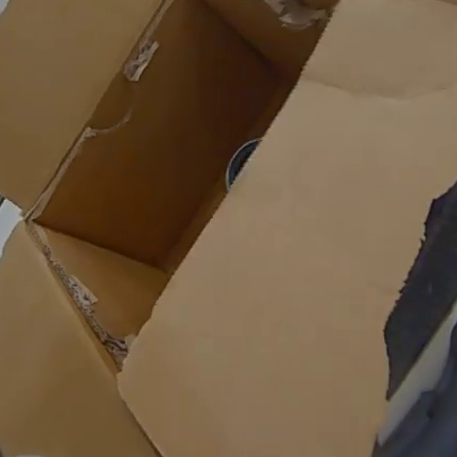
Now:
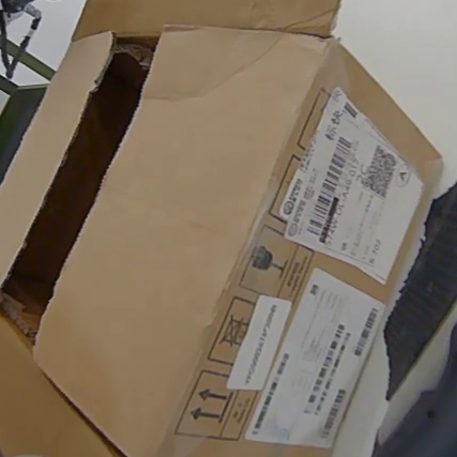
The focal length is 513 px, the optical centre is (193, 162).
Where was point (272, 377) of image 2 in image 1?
out of view
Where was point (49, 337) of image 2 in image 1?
[147, 370]
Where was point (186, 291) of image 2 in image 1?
[370, 385]
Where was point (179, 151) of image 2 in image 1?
[366, 173]
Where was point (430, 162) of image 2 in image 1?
out of view
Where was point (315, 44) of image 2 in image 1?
out of view
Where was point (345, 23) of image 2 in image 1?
out of view
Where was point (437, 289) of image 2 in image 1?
on the gripper
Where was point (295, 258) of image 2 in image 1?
out of view
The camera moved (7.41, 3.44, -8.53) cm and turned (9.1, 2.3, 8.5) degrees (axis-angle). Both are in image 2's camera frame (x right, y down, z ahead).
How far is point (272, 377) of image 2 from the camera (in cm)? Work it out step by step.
Match in image 1: out of view, so can't triangulate
Depth ≈ 27.3 cm
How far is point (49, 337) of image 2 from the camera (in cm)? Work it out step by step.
Match in image 1: (147, 370)
Lens distortion: small
Without the rotation = (147, 370) rotated by (-9.1, -2.3, -8.5) degrees = (162, 480)
Disparity in y = 480 − 337 = 143 px
Pixels from centre = 480 − 162 = 318 px
Depth = (focal length × move down − pixels from centre × move ahead) / disparity = (513 × 3.44 − 318 × (-8.53)) / 143 = (1764.72 − (-2712.54)) / 143 = 4477.26 / 143 = 31.3 cm
